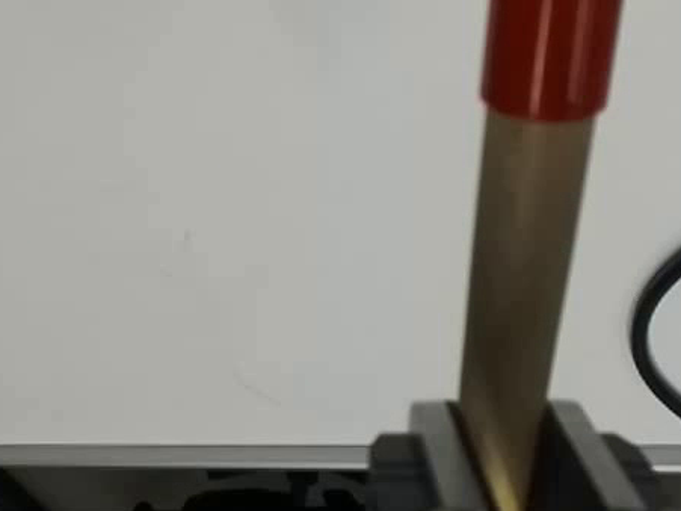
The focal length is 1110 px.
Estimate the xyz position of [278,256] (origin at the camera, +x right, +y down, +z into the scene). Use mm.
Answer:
(-26, 1, 453)

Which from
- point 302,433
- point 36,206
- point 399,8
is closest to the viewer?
point 399,8

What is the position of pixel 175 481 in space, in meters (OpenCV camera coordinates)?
(-0.098, 0.134, 0.644)

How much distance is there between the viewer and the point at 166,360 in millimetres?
530

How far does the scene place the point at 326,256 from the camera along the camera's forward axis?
0.447m

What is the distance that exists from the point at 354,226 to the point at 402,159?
44 mm

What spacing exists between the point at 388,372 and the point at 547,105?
14.84 inches

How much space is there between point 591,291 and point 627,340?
0.035 m

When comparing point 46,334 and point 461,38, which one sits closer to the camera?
point 461,38

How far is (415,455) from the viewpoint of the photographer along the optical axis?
0.156 meters

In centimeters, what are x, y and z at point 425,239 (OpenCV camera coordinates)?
(3.2, -0.6, 43.0)

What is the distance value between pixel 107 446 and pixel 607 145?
1.161 feet

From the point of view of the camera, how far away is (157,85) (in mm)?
392

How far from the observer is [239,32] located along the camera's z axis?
36.7cm

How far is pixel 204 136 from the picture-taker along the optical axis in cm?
40.8

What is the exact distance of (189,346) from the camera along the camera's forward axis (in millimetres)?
519

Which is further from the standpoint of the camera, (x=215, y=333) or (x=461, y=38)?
(x=215, y=333)

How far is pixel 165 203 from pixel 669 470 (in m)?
0.262

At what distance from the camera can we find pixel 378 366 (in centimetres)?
50.1

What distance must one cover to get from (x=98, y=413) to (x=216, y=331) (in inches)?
4.74

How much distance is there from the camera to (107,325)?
516mm

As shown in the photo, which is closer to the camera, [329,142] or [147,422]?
[329,142]

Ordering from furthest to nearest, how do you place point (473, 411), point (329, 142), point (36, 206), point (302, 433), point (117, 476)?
1. point (117, 476)
2. point (302, 433)
3. point (36, 206)
4. point (329, 142)
5. point (473, 411)
